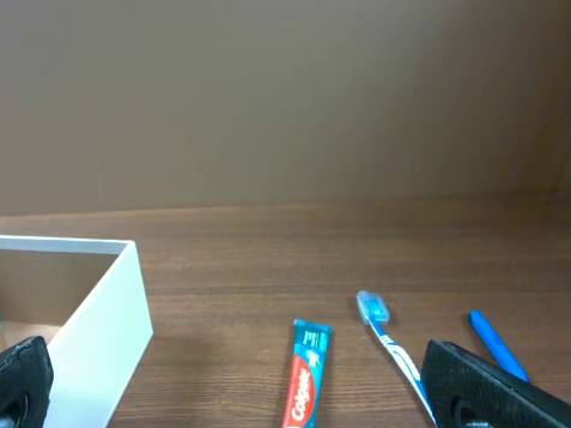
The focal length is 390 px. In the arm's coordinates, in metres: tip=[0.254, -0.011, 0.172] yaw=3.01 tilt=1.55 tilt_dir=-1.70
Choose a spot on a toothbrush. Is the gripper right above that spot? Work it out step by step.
Toothbrush: pixel (374, 311)
Where the gripper would land: below the picture
Error right in the picture: about 0.114 m
Error up in the picture: about 0.226 m
Picture right, in the arm's axes = (cos(yaw), sin(yaw)) = (cos(3.01), sin(3.01)) = (-0.991, 0.131)
Picture up, in the arm's axes = (-sin(yaw), cos(yaw)) = (-0.131, -0.991)
Move = error right * picture right + error up * picture up = 0.114 * (-0.991, 0.131) + 0.226 * (-0.131, -0.991) = (-0.143, -0.209) m
New position = tip + move = (0.254, -0.011) + (-0.143, -0.209) = (0.111, -0.220) m
Length of the move = sqrt((-0.143)^2 + (-0.209)^2) = 0.253 m
Lined up (within 0.02 m)? 0.253 >= 0.02, so no
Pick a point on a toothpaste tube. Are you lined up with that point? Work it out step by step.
Toothpaste tube: pixel (313, 333)
Where the gripper would land: below the picture
Error right in the picture: about 0.052 m
Error up in the picture: about 0.197 m
Picture right, in the arm's axes = (cos(yaw), sin(yaw)) = (cos(3.01), sin(3.01)) = (-0.991, 0.131)
Picture up, in the arm's axes = (-sin(yaw), cos(yaw)) = (-0.131, -0.991)
Move = error right * picture right + error up * picture up = 0.052 * (-0.991, 0.131) + 0.197 * (-0.131, -0.991) = (-0.077, -0.188) m
New position = tip + move = (0.254, -0.011) + (-0.077, -0.188) = (0.177, -0.199) m
Length of the move = sqrt((-0.077)^2 + (-0.188)^2) = 0.203 m
Lined up (within 0.02 m)? 0.203 >= 0.02, so no
